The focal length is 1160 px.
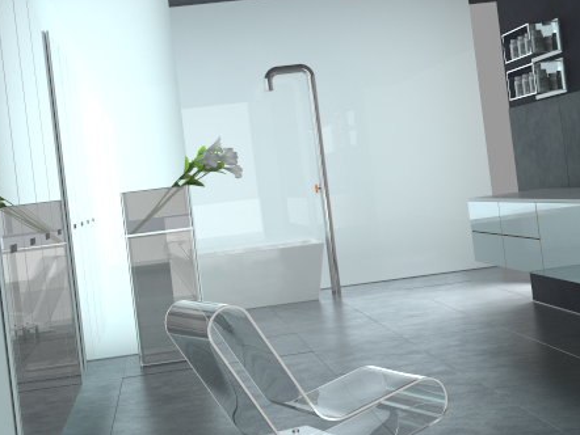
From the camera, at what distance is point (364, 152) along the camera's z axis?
48.7 feet

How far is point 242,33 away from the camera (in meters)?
14.6

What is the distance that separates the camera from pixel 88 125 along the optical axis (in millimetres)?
10674

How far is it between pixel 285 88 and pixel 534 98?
495 centimetres

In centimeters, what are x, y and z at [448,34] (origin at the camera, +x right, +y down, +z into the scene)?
(204, -237, 1493)

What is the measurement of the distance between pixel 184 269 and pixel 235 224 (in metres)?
4.69

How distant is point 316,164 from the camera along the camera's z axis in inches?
553

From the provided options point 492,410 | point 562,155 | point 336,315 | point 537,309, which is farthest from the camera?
point 336,315

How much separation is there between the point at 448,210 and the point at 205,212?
3.12 m

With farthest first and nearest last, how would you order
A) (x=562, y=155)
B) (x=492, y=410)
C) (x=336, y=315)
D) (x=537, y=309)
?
(x=336, y=315)
(x=537, y=309)
(x=562, y=155)
(x=492, y=410)

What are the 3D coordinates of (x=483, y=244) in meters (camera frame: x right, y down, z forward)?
(1.64, 0.23, 9.87)

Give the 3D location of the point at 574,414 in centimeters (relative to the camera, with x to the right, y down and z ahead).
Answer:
(152, 105, 627)

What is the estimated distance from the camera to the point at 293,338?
10.6 m

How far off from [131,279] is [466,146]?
637 centimetres

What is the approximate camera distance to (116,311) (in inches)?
423

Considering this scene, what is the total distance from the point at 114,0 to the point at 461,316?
14.2ft

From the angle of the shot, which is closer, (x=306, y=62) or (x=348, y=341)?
(x=348, y=341)

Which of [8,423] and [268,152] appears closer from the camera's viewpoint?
[8,423]

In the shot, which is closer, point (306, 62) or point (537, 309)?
point (537, 309)

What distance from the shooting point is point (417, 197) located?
14.9m

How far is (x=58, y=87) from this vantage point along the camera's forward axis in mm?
7771

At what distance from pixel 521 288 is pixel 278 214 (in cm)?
367

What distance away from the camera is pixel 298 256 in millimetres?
13586
